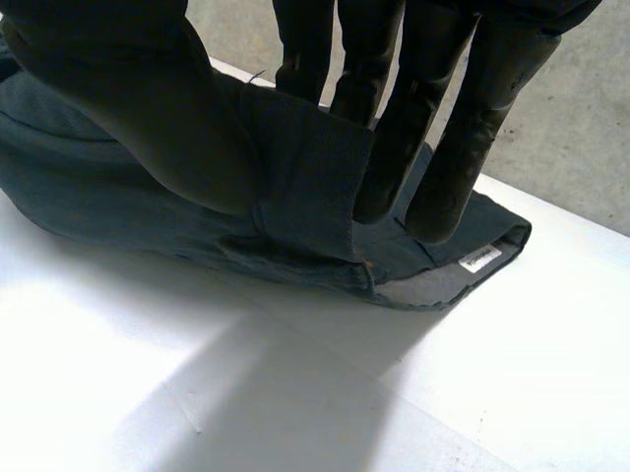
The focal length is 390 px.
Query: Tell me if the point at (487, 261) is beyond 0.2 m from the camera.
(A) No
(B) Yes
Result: (B)
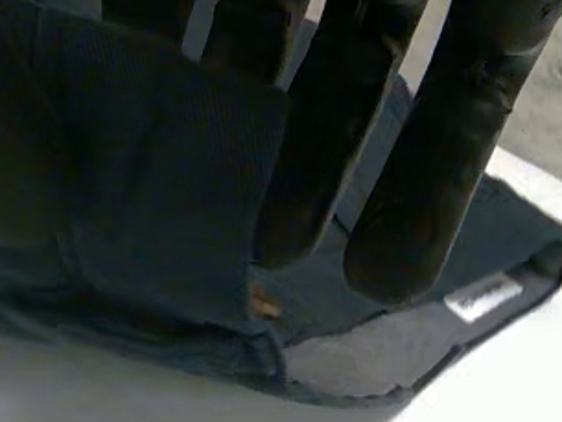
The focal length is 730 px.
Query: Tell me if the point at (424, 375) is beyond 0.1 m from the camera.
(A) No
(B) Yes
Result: (B)
